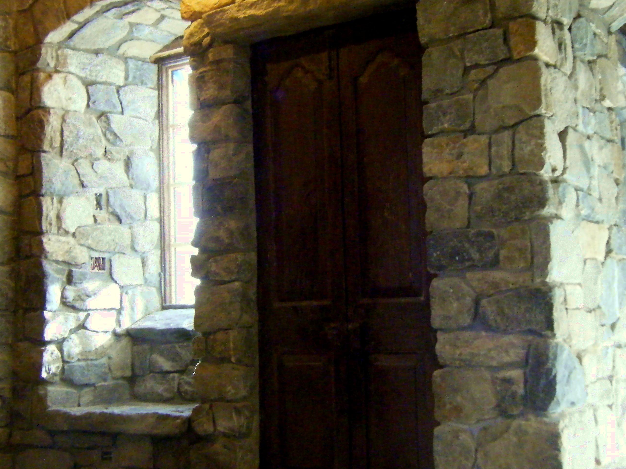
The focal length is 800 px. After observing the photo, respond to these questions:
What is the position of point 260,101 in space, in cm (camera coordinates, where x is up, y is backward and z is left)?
(58, -351, 23)

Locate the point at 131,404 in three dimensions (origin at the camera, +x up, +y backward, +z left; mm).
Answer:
(-852, -4036, 908)

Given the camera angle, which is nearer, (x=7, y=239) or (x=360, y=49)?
(x=360, y=49)

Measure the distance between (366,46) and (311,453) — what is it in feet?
5.44

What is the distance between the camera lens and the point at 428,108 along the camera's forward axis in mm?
2916

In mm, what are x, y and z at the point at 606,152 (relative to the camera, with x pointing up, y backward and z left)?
(345, -3363, -1224)

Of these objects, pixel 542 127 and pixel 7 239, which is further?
pixel 7 239

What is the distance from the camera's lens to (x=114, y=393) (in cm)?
417

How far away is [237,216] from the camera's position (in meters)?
3.41

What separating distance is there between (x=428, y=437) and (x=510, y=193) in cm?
96

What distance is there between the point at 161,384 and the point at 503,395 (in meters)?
2.04

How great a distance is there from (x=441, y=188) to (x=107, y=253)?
6.88 feet

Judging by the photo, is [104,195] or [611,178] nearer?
[611,178]

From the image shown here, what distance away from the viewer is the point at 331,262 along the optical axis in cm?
325

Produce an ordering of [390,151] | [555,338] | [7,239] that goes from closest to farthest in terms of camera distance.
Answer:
[555,338] → [390,151] → [7,239]

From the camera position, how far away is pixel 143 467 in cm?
365

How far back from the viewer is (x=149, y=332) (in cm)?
418

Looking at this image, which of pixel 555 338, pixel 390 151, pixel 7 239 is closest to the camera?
pixel 555 338

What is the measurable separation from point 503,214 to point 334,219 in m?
0.75

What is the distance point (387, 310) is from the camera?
122 inches

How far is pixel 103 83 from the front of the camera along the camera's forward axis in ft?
14.3

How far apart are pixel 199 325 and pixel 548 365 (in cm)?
150

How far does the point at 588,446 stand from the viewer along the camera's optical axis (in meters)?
2.89
